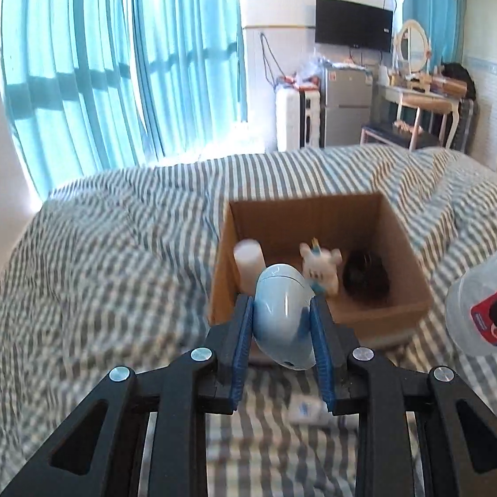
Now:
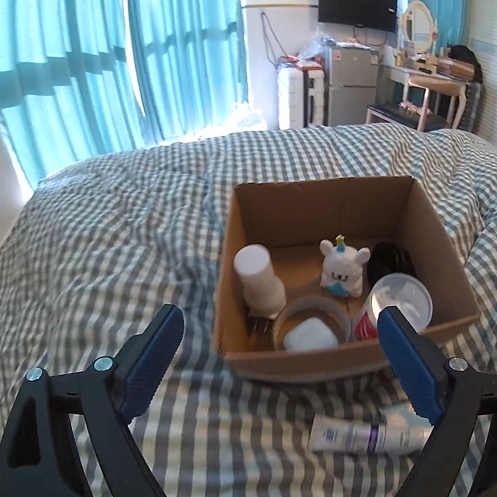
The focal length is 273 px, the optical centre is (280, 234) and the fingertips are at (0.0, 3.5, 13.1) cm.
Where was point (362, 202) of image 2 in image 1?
[339, 215]
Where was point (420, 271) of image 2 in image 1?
[390, 273]
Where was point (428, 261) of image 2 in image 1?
[395, 265]
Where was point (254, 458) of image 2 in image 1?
[239, 422]
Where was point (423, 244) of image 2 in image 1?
[391, 250]
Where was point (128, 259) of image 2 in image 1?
[138, 262]
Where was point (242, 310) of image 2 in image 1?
[234, 296]
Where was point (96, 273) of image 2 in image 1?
[109, 271]
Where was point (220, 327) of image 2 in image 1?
[213, 310]
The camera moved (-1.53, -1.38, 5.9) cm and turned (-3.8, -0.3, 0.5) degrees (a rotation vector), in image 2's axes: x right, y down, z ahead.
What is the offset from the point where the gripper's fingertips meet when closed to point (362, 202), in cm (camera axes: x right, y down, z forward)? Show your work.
Match in image 1: (339, 215)
Lens distortion: too large to triangulate
Depth ≈ 32.1 cm
Right of the camera ≈ 10.1 cm
Down from the camera ≈ -4.0 cm
Offset = (right, down, depth) - fingertips = (10.1, -4.0, 32.1) - (0.0, 3.5, 13.1) = (10.1, -7.5, 19.0) cm
Would the fingertips close on that exact spot? no
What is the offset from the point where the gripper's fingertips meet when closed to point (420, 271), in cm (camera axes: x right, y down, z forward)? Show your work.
Match in image 1: (390, 273)
Lens distortion: too large to triangulate
Depth ≈ 28.7 cm
Right of the camera ≈ 16.5 cm
Down from the camera ≈ 4.3 cm
Offset = (right, down, depth) - fingertips = (16.5, 4.3, 28.7) - (0.0, 3.5, 13.1) = (16.5, 0.8, 15.6) cm
Would the fingertips close on that exact spot? no
